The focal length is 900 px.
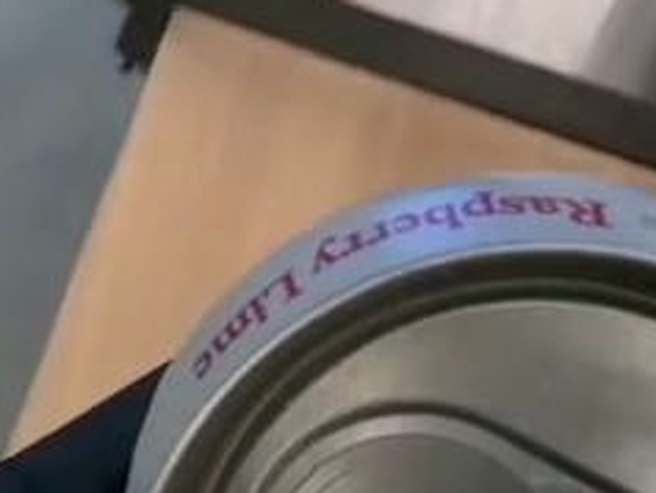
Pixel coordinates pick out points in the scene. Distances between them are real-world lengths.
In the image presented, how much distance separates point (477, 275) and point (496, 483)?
16mm

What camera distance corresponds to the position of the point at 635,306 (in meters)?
0.068

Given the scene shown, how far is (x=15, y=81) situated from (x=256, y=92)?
40.40 inches

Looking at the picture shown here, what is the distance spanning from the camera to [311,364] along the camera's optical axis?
0.070m

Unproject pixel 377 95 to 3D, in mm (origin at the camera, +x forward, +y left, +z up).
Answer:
(185, -11, 31)

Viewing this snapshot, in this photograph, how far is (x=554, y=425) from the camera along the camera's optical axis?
68 millimetres

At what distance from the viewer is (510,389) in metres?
0.069

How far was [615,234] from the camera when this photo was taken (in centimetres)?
6.8

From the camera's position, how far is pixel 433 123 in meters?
0.182

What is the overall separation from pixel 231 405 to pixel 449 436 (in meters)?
0.017

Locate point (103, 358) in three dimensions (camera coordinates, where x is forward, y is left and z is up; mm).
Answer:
(189, 47, -23)

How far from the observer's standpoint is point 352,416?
0.070 meters

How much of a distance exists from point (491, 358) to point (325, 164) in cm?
12.0

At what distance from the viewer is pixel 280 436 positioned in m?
0.070

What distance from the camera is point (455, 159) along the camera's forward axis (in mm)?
181

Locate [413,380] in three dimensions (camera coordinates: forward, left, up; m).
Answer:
(0.069, -0.007, -0.010)

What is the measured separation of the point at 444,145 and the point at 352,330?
11.7 cm

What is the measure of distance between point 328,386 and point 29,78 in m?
1.142
